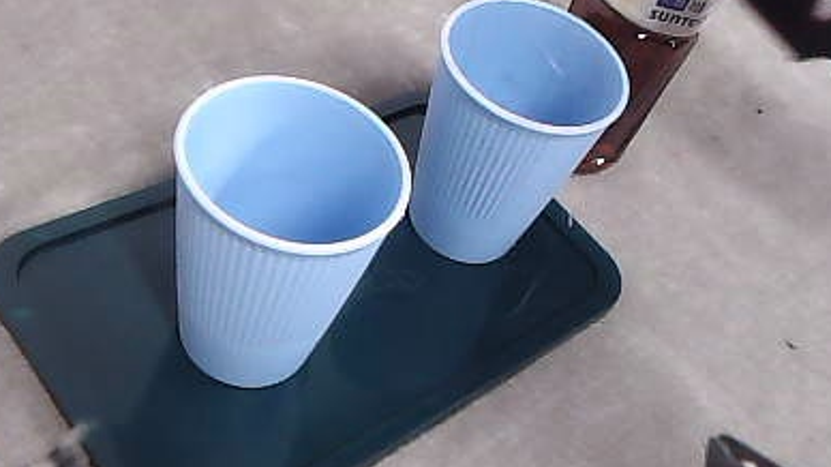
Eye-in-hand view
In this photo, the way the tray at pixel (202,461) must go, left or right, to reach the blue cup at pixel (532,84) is right.
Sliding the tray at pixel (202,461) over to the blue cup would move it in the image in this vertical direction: up.
